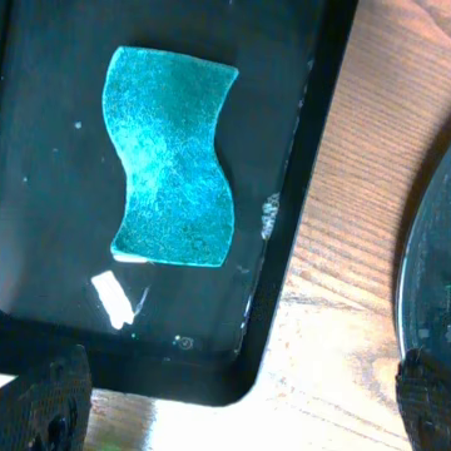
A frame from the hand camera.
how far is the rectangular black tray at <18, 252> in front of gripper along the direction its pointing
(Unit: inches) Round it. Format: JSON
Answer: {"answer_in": 6}
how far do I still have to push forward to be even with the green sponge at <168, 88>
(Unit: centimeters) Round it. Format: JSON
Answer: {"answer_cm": 15}
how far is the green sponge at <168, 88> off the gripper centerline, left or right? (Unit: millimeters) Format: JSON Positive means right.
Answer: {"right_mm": -40}
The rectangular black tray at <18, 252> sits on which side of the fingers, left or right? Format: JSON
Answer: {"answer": "left"}
